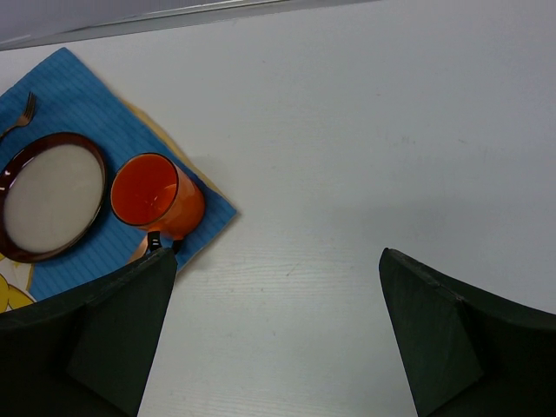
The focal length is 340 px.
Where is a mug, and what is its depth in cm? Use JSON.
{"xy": [155, 199], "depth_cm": 45.7}
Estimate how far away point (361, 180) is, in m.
0.424
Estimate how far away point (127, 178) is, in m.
0.405
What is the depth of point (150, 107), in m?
0.530
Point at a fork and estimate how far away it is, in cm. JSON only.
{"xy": [26, 117], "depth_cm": 56.5}
